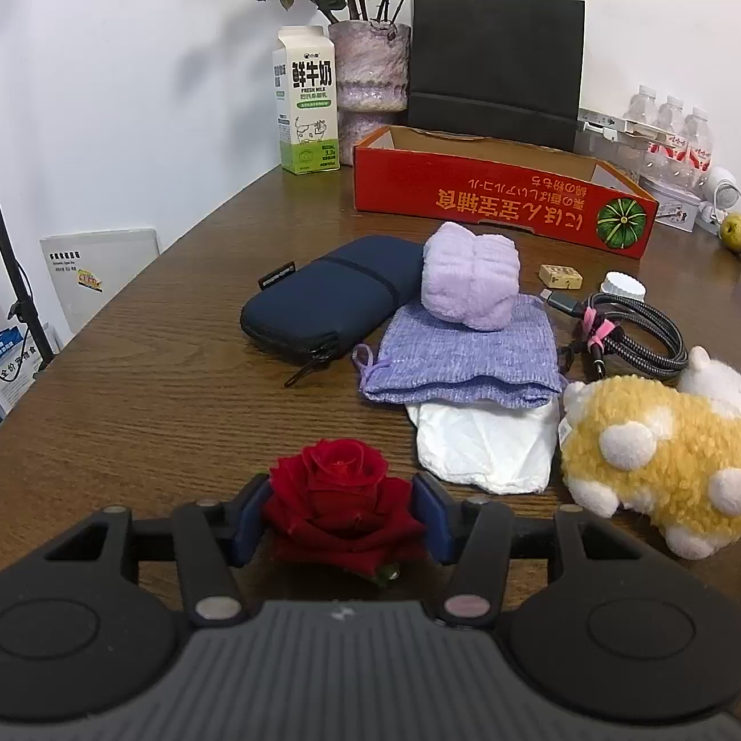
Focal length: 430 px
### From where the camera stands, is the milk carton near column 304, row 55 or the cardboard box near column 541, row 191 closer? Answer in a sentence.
Depth-wise, of the milk carton near column 304, row 55 and the cardboard box near column 541, row 191, the nearer is the cardboard box.

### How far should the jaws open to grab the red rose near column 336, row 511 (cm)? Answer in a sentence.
The real-world width of the red rose near column 336, row 511 is close to 4.5cm.

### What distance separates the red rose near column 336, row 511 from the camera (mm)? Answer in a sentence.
The red rose near column 336, row 511 lies at roughly 126mm from the camera.

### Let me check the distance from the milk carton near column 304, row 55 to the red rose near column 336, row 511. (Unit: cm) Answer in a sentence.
The real-world distance between the milk carton near column 304, row 55 and the red rose near column 336, row 511 is approximately 58.3cm.

